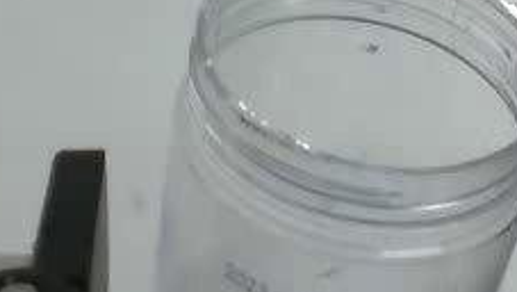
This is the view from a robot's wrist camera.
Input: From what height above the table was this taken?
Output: 32.0 centimetres.
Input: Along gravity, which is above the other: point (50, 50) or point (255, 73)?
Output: Point (255, 73).
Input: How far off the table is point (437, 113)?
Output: 15.5 centimetres.
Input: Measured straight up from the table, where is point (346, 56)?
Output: 15.9 centimetres.
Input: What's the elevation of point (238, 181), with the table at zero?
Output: 16.5 centimetres.
